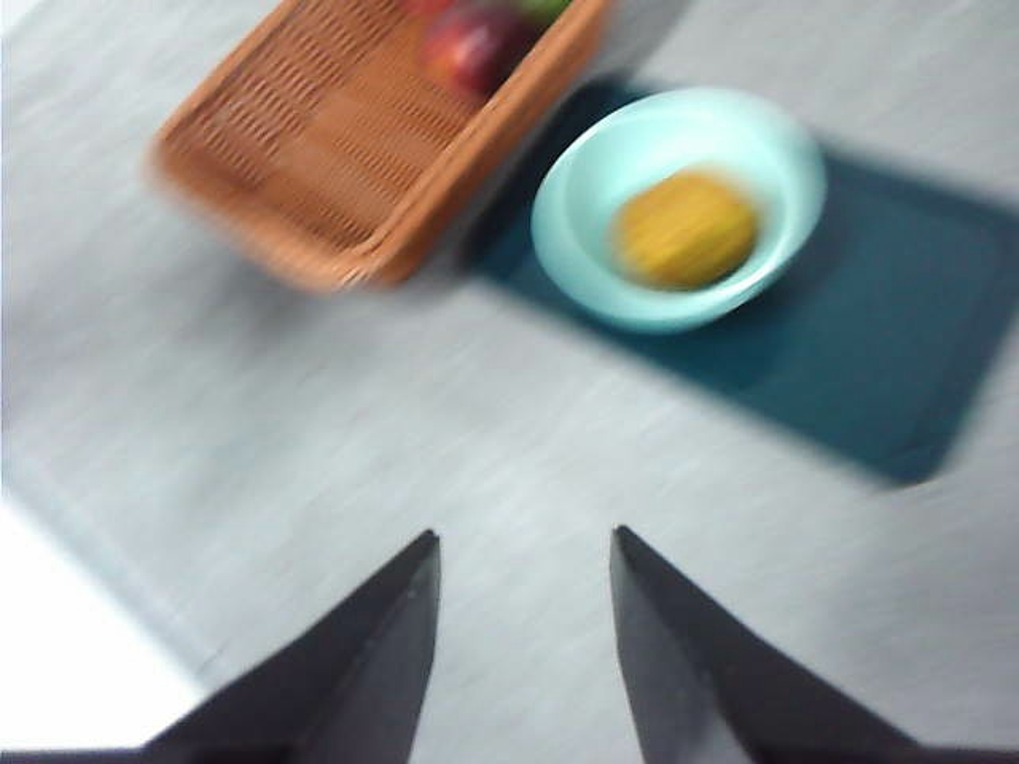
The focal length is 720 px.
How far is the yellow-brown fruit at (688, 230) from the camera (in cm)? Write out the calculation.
Real size ≈ 7.0 cm
Edge pixels: (621, 267), (750, 197)
Apparent size = sqrt((750 - 621)^2 + (267 - 197)^2) = 147 px
Distance from the camera = focal length * real size / apparent size = 720 * 7.0 / 147 = 34.3 cm
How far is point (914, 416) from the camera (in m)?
0.33
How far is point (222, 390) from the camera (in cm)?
42.3
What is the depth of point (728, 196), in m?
0.35
